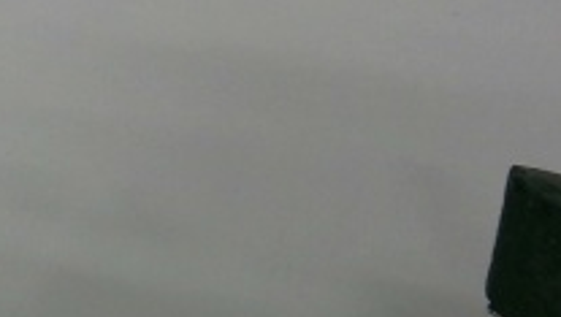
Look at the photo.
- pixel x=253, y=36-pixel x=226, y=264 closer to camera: Pixel x=226, y=264.
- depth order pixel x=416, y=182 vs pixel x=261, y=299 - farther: Pixel x=416, y=182.
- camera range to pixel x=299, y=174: 132 mm.
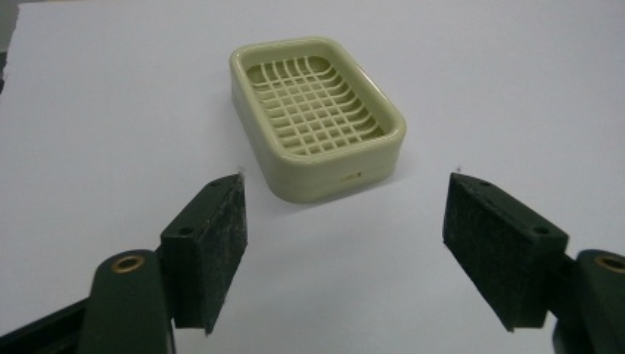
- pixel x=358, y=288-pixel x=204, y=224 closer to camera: Pixel x=204, y=224.
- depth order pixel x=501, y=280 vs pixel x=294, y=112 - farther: Pixel x=294, y=112.
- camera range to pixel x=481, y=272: 84 mm.
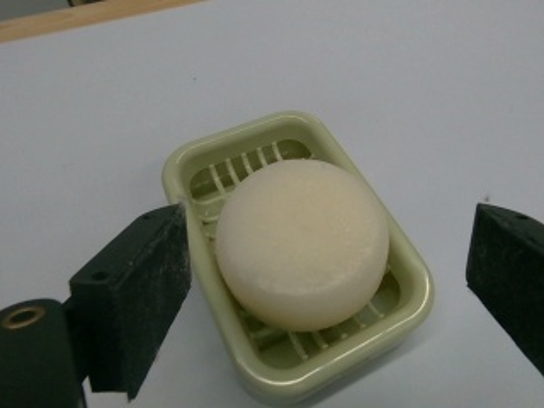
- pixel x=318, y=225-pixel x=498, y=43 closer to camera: Pixel x=318, y=225.
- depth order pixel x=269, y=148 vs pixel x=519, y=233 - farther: Pixel x=269, y=148.
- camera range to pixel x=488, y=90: 244 mm.
